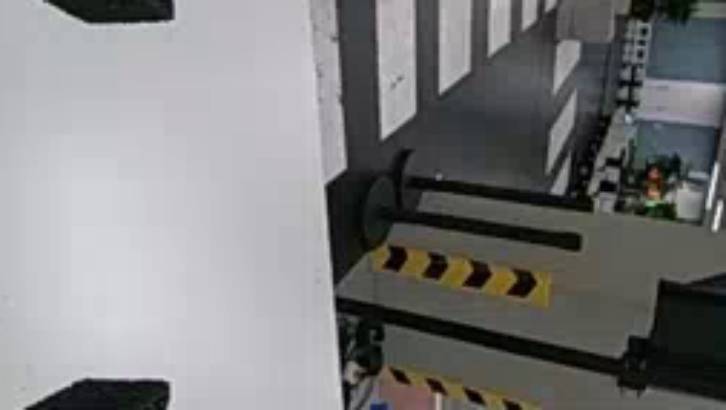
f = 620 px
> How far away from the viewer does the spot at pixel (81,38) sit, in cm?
Maybe 41 centimetres.
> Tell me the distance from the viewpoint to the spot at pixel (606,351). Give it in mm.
2499 millimetres, roughly.
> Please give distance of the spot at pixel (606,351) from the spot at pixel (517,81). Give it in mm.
I'd say 2953 millimetres.
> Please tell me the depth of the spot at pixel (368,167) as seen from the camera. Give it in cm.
I'd estimate 265 centimetres.
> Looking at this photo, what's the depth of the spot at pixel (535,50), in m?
Maybe 5.39 metres.
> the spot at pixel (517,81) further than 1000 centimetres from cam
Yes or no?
no
